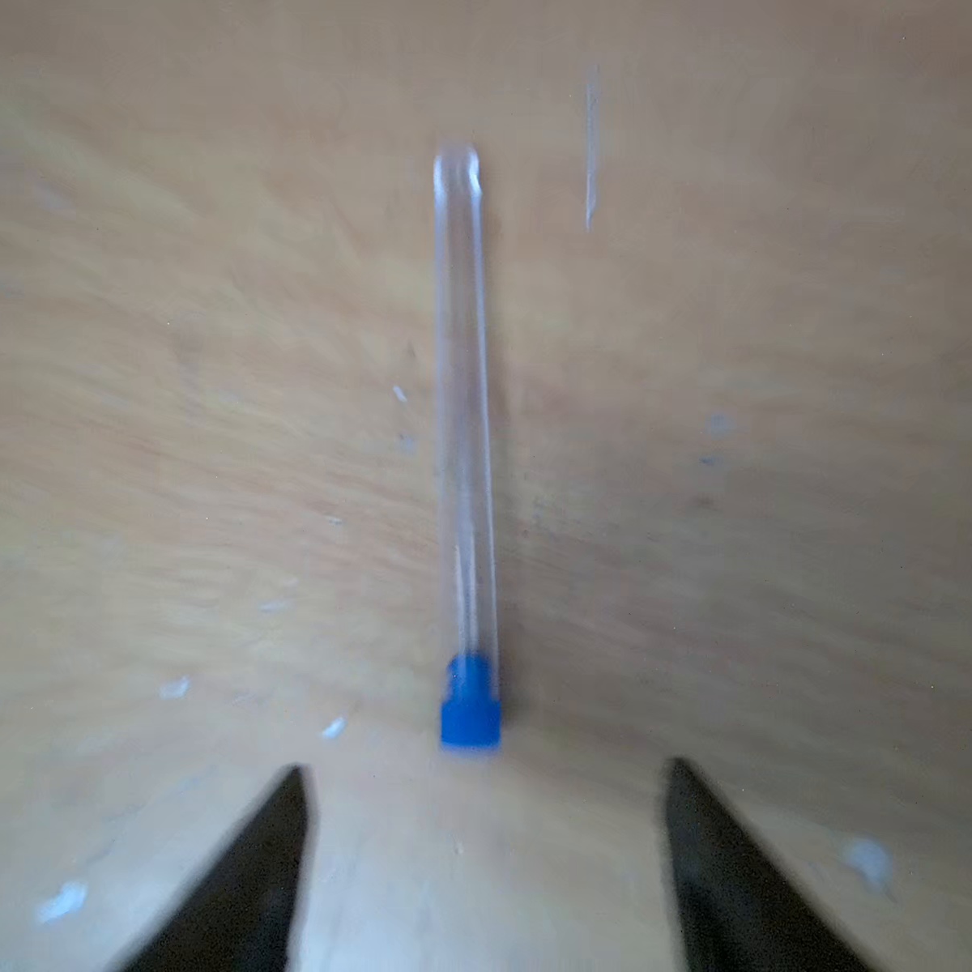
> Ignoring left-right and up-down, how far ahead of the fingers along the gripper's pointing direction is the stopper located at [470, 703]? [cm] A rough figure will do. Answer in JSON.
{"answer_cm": 4}
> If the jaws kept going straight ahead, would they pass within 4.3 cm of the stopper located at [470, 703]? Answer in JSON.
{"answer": true}
